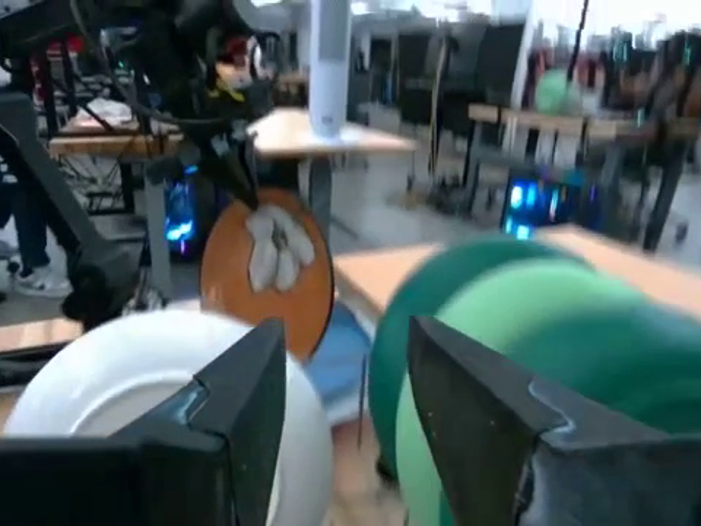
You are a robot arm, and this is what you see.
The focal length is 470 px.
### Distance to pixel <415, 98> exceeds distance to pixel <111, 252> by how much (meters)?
3.57 metres

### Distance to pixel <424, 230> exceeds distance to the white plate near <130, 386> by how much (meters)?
3.45 metres

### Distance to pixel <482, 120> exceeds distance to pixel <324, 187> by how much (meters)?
1.51 metres

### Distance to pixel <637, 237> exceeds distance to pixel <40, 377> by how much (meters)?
3.01 metres

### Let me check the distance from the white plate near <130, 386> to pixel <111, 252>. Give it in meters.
0.37 metres

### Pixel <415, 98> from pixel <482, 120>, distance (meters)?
0.61 metres

